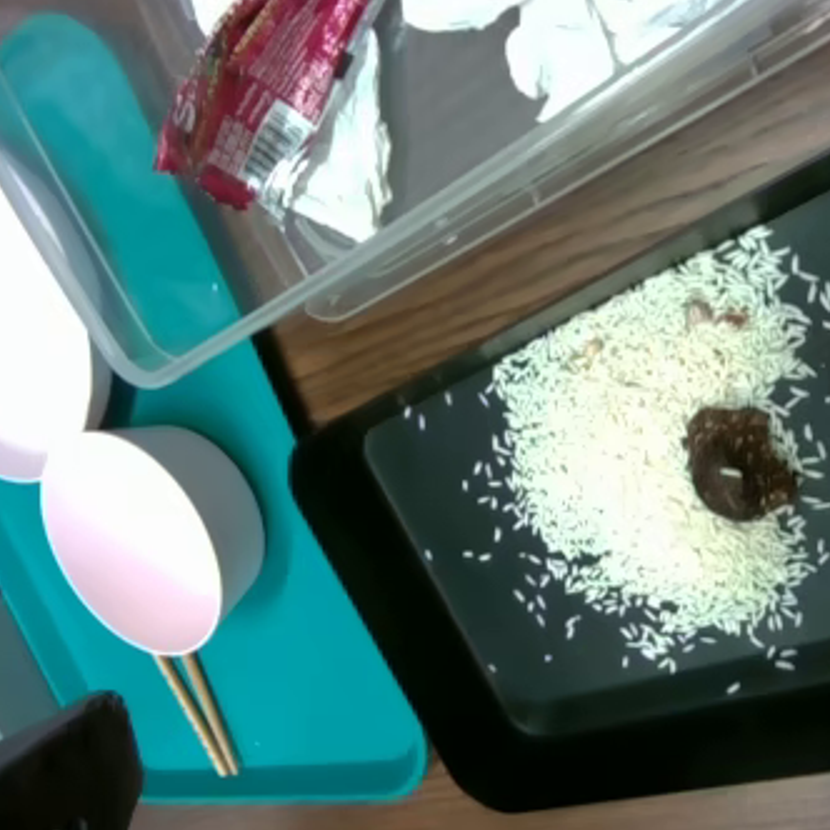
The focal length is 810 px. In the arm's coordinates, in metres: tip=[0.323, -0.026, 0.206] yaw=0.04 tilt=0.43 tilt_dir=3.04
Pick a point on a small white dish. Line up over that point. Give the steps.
Small white dish: pixel (146, 498)
Going straight down, the gripper lands at: (782, 340)
Offset right in the picture ≈ -0.299 m
Offset up in the picture ≈ -0.111 m
Picture right, in the arm's axes = (cos(yaw), sin(yaw)) = (cos(0.04), sin(0.04)) = (0.999, 0.040)
Picture up, in the arm's axes = (-sin(yaw), cos(yaw)) = (-0.040, 0.999)
Move = offset right × picture right + offset up × picture up = -0.299 × (0.999, 0.040) + (-0.111) × (-0.040, 0.999) = (-0.294, -0.123) m
New position = tip + move = (0.323, -0.026) + (-0.294, -0.123) = (0.029, -0.149) m
Distance to move = √((-0.294)² + (-0.123)²) = 0.319 m
Lined up before the move (within 0.02 m)? 0.319 ≥ 0.02, so no
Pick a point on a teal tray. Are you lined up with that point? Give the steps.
Teal tray: pixel (318, 716)
Going straight down, the gripper lands at: (782, 340)
Offset right in the picture ≈ -0.222 m
Offset up in the picture ≈ -0.238 m
Picture right, in the arm's axes = (cos(yaw), sin(yaw)) = (cos(0.04), sin(0.04)) = (0.999, 0.040)
Picture up, in the arm's axes = (-sin(yaw), cos(yaw)) = (-0.040, 0.999)
Move = offset right × picture right + offset up × picture up = -0.222 × (0.999, 0.040) + (-0.238) × (-0.040, 0.999) = (-0.212, -0.247) m
New position = tip + move = (0.323, -0.026) + (-0.212, -0.247) = (0.111, -0.273) m
Distance to move = √((-0.212)² + (-0.247)²) = 0.326 m
Lined up (within 0.02 m)? 0.326 ≥ 0.02, so no
